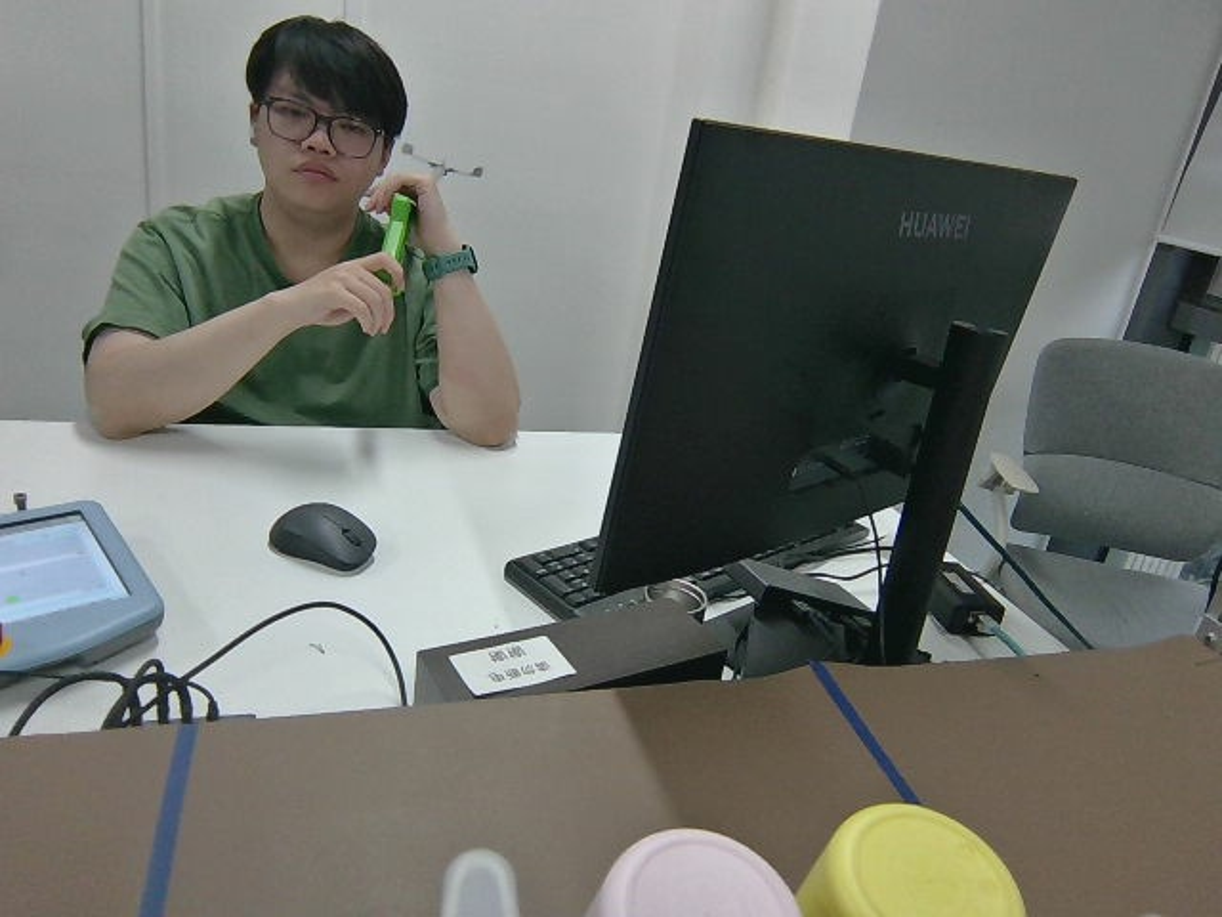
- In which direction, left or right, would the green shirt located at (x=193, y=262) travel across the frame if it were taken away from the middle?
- left
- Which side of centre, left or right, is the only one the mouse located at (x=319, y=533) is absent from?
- right
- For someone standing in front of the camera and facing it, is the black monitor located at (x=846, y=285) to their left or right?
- left
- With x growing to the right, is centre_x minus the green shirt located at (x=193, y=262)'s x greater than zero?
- yes
